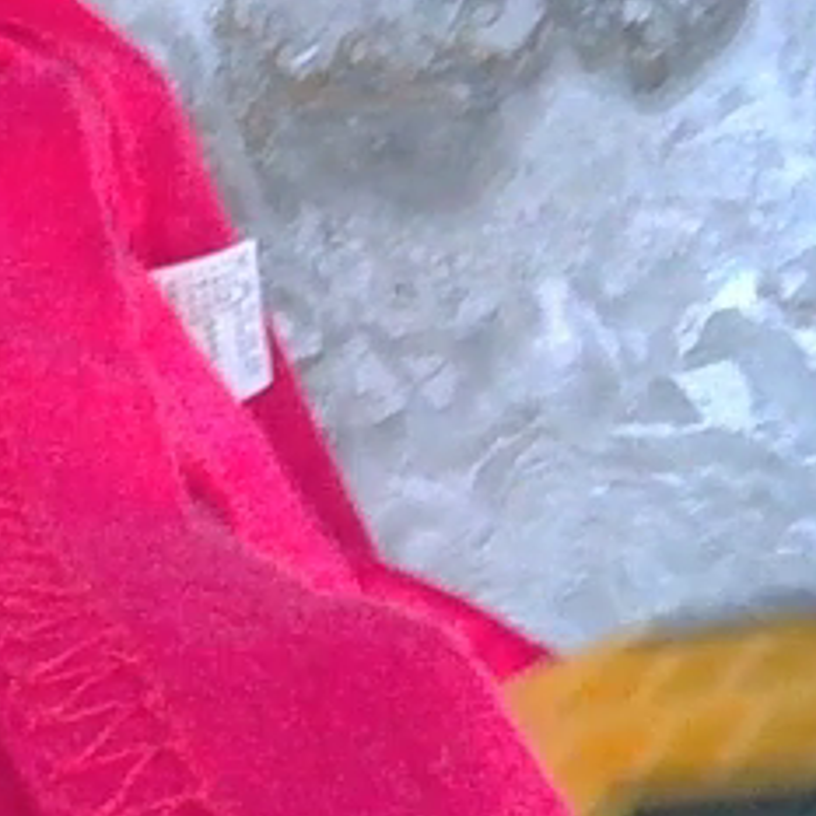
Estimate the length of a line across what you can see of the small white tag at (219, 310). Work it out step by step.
Actual size ≈ 2.9 cm
Edges: (202, 257), (247, 397)
Apparent size = √((247 - 202)² + (397 - 257)²) = 147 px
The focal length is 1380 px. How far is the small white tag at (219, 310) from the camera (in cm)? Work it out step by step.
Distance = focal length × actual size / apparent size = 1380 × 2.9 / 147 = 27.2 cm
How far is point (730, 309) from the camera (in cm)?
38.0
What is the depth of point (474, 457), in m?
0.317
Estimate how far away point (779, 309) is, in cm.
39.6
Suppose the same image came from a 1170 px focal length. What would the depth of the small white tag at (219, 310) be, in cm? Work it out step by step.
Distance = focal length × actual size / apparent size = 1170 × 2.9 / 147 = 23.1 cm
